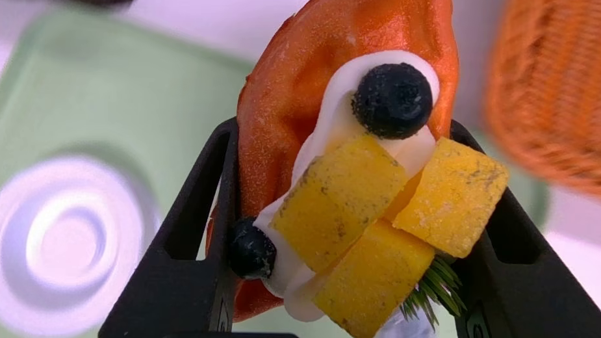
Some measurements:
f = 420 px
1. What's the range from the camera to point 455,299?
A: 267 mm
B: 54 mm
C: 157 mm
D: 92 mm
D: 92 mm
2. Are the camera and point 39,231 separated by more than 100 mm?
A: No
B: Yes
B: Yes
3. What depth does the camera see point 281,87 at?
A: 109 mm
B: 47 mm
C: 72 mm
A: 109 mm
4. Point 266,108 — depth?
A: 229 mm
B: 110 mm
B: 110 mm
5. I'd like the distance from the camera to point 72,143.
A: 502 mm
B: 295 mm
B: 295 mm
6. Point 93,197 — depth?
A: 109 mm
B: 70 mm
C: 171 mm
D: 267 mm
D: 267 mm
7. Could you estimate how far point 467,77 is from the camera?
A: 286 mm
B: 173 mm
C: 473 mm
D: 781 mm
A: 286 mm
